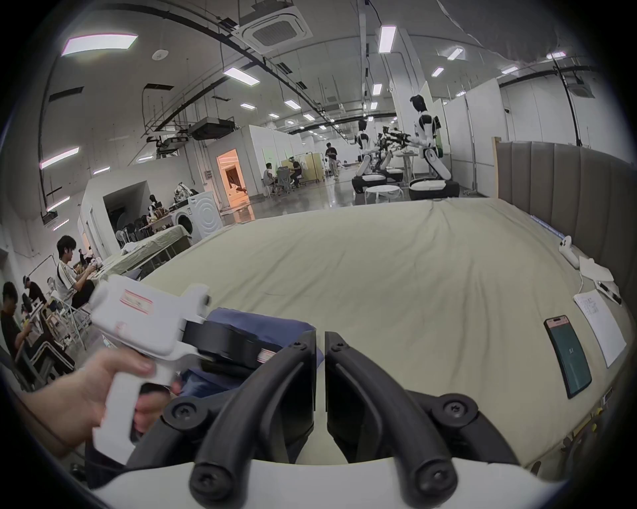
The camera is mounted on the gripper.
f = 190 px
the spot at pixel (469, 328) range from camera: 22.3 centimetres.
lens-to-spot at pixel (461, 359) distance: 18.7 centimetres.
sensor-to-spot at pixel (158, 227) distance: 258.0 centimetres.
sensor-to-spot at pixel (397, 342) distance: 25.0 centimetres.
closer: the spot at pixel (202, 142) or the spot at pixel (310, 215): The spot at pixel (310, 215).
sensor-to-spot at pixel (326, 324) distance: 31.8 centimetres.
